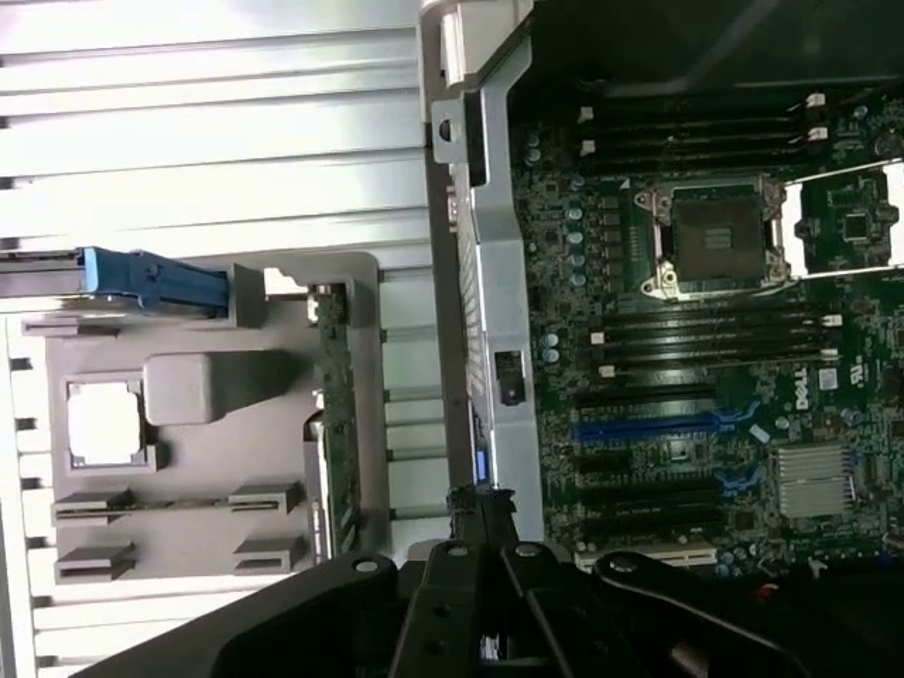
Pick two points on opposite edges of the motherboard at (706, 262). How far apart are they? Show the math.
Actual size ≈ 29.4 cm
Opposite edges: (706, 96), (706, 567)
Size in pixels = 567 - 96 = 471 px
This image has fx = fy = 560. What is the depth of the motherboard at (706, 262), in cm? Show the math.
Depth = focal length * actual size / size in pixels = 560 * 29.4 / 471 = 35.0 cm
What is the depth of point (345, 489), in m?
0.311
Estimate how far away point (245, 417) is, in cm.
36.1
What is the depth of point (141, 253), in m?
0.229
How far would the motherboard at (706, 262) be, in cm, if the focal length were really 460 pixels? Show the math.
Depth = focal length * actual size / size in pixels = 460 * 29.4 / 471 = 28.7 cm
